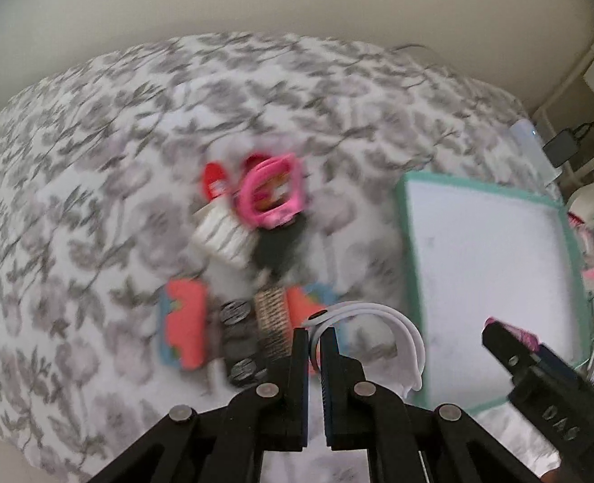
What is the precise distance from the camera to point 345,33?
38.4 centimetres

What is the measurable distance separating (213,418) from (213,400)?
15.8 cm

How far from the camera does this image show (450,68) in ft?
1.25

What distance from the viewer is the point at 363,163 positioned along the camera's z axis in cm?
27.4

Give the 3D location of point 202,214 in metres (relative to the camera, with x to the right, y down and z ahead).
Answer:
(-0.071, -0.021, 0.201)

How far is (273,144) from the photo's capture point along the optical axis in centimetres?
26.5

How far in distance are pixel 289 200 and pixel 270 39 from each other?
0.34 m

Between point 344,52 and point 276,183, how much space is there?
0.29 m

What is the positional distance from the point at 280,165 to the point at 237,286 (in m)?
0.10

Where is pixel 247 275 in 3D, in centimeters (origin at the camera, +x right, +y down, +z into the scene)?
(-4.2, 2.8, 23.0)

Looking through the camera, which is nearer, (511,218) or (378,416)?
(378,416)

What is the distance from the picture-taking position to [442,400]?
7.69 inches

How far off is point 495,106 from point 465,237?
1.050 feet

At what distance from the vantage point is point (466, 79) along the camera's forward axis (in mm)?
375

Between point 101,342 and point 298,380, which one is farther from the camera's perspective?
point 101,342

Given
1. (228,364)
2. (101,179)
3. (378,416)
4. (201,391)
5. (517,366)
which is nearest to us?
(378,416)

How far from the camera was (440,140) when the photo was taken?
0.30m

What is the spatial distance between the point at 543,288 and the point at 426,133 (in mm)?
250

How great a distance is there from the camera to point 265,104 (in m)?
0.30

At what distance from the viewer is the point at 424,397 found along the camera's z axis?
17.8cm

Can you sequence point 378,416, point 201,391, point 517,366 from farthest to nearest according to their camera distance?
point 201,391 > point 517,366 > point 378,416

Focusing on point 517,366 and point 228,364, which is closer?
point 517,366

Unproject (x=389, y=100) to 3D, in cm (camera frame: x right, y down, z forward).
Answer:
(11.9, -19.0, 31.9)
